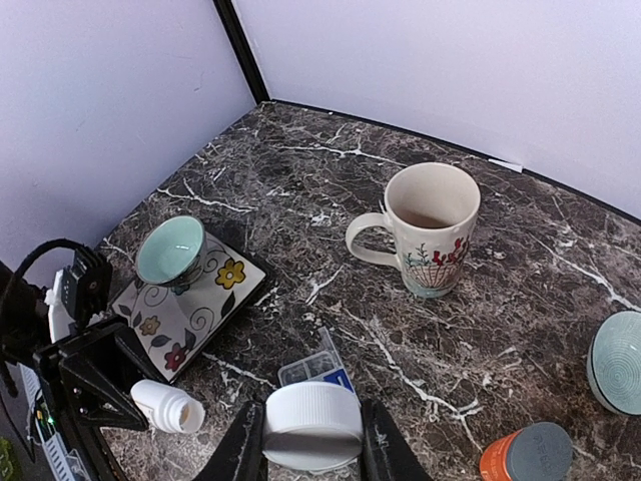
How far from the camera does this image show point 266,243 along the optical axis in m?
0.514

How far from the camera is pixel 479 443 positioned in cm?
27.5

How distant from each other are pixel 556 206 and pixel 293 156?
1.519 feet

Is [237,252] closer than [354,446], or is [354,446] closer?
[354,446]

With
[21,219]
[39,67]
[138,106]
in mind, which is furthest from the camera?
[138,106]

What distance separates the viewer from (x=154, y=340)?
1.446 feet

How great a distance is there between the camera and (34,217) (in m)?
0.553

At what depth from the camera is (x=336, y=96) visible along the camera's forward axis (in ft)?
2.273

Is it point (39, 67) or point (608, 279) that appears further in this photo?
point (39, 67)

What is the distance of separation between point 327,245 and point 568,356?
0.347 meters

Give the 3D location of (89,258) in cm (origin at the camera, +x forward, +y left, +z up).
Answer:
(21.2, 16.0, -1.2)

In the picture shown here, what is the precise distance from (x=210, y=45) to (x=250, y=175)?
374 mm

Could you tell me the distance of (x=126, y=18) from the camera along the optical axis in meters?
0.532

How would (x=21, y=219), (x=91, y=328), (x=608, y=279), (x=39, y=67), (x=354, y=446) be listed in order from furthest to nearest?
(x=21, y=219) → (x=39, y=67) → (x=608, y=279) → (x=91, y=328) → (x=354, y=446)

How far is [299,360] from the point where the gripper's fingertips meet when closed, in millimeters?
306

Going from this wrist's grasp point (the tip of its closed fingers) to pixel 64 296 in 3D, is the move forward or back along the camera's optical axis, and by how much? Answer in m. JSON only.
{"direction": "forward", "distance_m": 0.117}

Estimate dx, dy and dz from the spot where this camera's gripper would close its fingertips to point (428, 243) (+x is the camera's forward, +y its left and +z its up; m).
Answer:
(0.205, -0.105, 0.051)

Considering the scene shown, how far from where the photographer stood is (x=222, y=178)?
0.652 meters

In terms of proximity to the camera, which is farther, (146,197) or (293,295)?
(146,197)

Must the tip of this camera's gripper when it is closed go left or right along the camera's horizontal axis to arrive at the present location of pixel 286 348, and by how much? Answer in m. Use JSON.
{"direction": "left", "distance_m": 0.030}

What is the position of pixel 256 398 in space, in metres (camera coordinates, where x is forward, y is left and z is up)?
(0.368, 0.063, -0.182)

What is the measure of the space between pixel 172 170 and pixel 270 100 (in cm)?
32.1

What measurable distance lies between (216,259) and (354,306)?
22.0cm

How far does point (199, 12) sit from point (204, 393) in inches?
30.39

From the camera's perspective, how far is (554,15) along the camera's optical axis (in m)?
0.291

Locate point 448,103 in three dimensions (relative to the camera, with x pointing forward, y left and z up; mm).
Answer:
(520, -232, 233)

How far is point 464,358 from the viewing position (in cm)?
33.5
